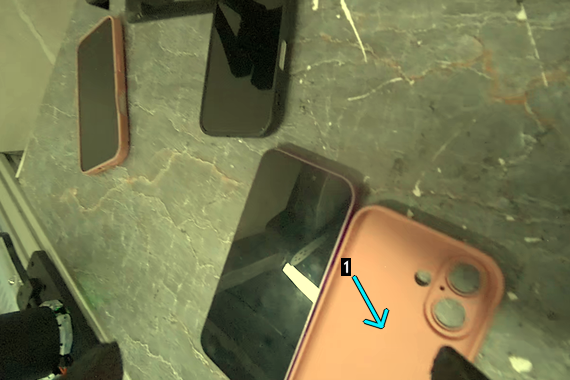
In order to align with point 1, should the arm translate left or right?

right

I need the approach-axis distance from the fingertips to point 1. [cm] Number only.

5.8

